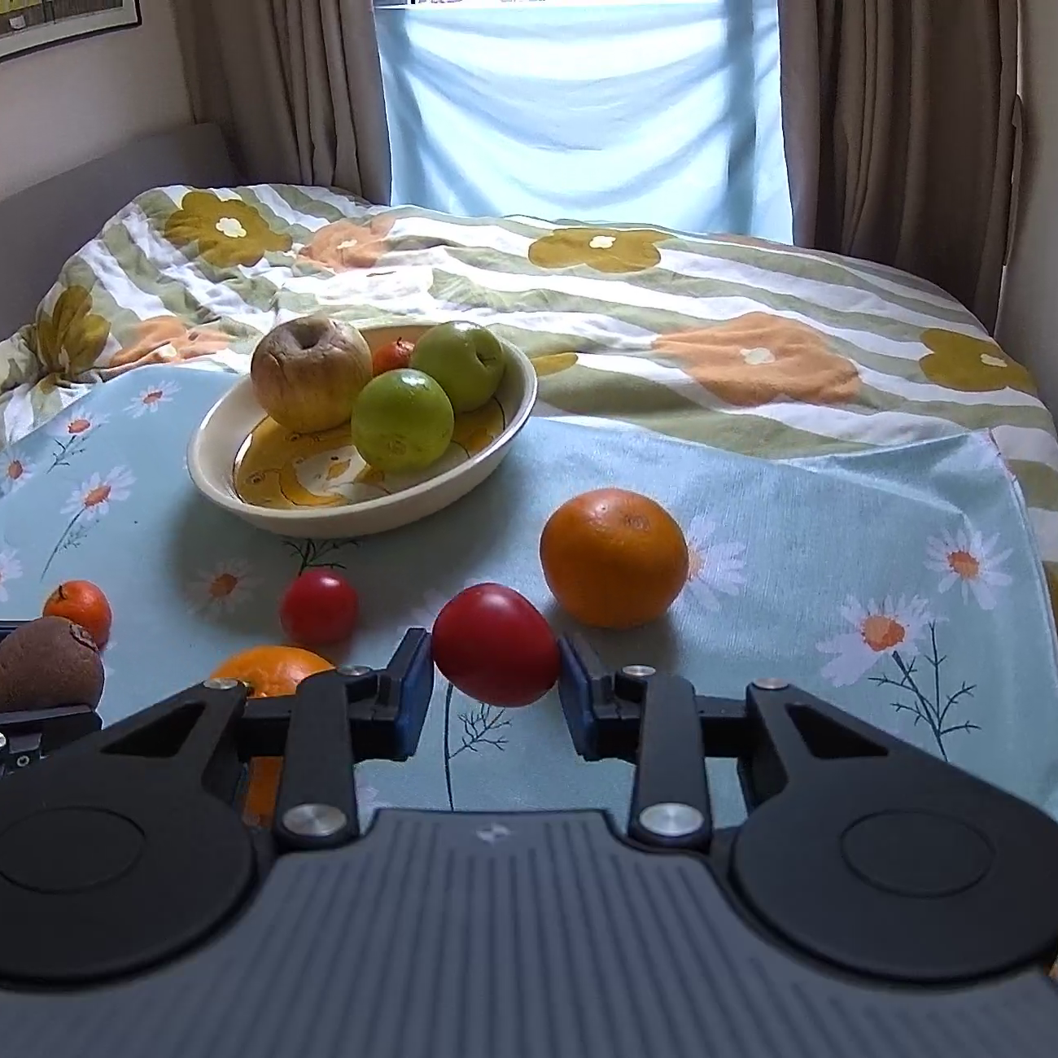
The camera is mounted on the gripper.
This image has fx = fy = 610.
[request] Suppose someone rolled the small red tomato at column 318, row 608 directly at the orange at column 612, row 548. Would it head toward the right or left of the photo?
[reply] right
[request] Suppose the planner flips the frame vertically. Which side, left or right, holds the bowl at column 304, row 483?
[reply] left
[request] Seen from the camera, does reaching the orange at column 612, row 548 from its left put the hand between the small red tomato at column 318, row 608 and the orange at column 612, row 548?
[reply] yes
